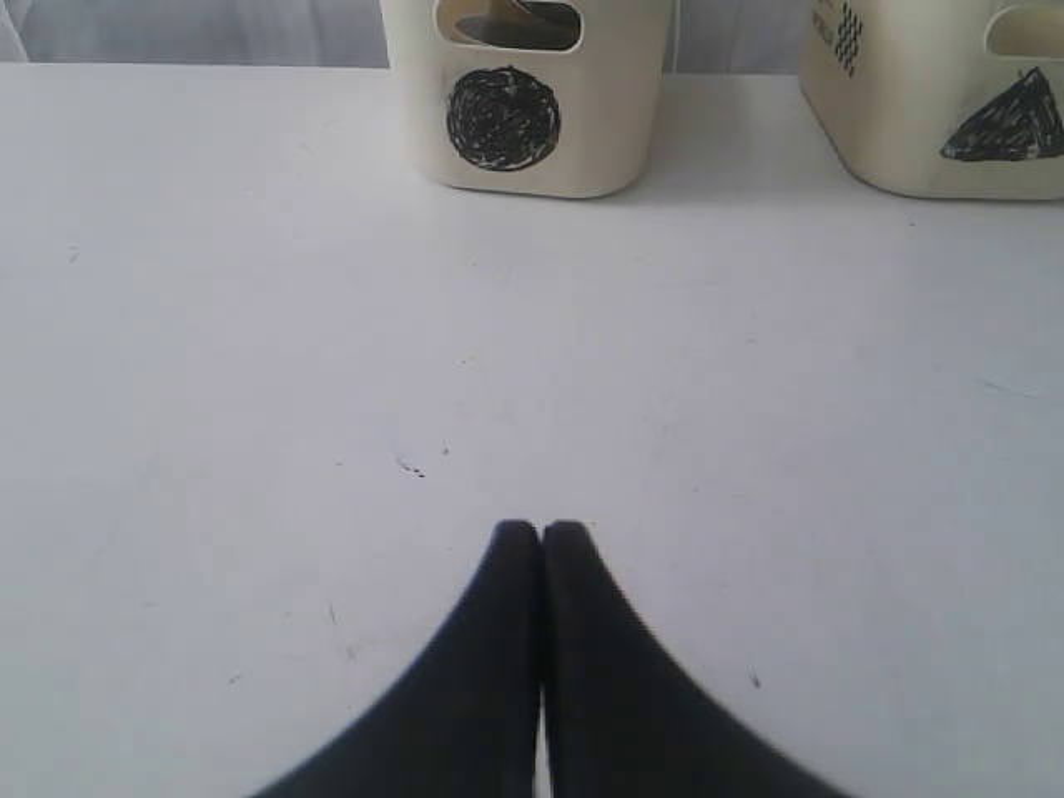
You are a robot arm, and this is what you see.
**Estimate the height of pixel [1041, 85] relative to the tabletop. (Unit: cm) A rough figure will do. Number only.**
9

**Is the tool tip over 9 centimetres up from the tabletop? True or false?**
true

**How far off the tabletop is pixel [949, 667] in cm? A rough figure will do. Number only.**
0

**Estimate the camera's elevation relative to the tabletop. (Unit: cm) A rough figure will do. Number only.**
24

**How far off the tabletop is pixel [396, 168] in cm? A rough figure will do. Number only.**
0

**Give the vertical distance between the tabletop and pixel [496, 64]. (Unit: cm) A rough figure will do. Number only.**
9

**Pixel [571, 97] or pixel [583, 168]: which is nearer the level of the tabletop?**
pixel [583, 168]

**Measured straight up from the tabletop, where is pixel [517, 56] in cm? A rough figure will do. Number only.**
9

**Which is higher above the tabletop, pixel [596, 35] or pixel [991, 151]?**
pixel [596, 35]

